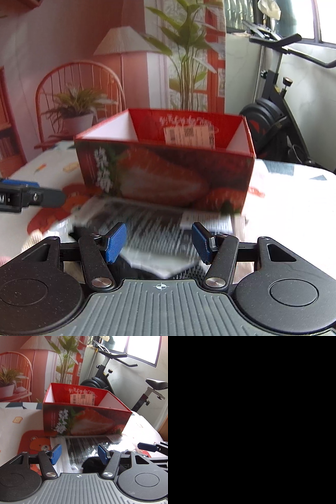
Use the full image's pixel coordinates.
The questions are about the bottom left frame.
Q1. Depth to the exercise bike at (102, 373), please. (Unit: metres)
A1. Approximately 1.029 metres.

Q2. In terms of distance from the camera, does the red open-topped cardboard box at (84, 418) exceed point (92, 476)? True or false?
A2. true

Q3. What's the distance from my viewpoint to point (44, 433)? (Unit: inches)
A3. 12.0 inches, roughly.

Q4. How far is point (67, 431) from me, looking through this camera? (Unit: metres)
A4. Around 0.316 metres.

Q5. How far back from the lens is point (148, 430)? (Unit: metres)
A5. 0.511 metres or so.

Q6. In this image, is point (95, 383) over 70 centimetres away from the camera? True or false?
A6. true

